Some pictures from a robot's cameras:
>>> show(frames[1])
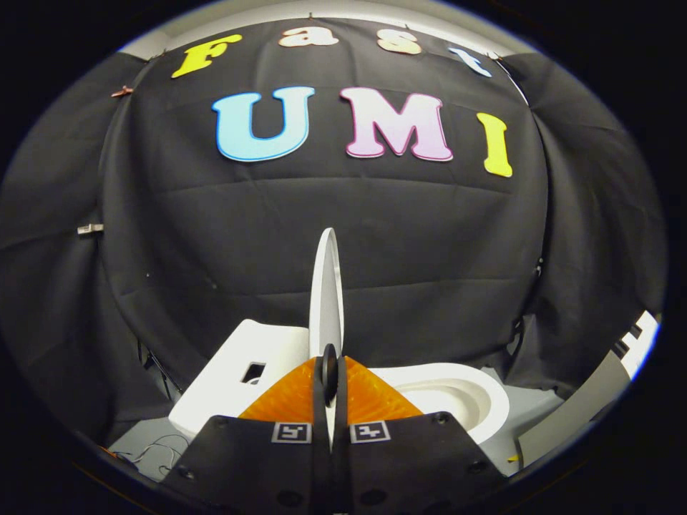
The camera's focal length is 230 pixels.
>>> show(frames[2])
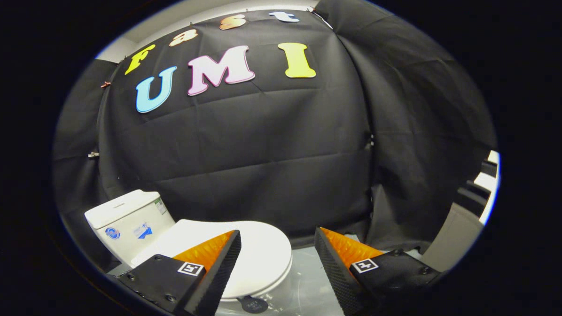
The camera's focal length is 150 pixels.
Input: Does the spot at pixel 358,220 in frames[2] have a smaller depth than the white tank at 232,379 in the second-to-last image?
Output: No
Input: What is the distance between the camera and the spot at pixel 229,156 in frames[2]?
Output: ~27.4 inches
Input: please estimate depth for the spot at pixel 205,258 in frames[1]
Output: ~26.0 inches
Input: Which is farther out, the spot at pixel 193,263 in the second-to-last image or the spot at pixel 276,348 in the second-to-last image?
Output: The spot at pixel 193,263 in the second-to-last image
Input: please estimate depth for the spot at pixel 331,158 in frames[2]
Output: ~29.5 inches
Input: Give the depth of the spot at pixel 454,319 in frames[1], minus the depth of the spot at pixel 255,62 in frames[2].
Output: 7.2 inches
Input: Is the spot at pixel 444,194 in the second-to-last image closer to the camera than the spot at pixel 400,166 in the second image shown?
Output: No
